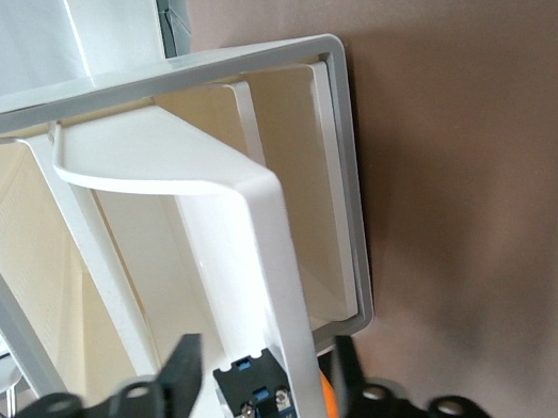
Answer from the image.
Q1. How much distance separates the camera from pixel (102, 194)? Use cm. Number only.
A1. 28.5

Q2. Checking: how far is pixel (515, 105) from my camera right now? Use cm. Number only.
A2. 20.7

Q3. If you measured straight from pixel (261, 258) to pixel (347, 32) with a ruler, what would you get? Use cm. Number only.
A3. 24.4

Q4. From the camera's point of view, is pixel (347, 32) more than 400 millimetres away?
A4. no

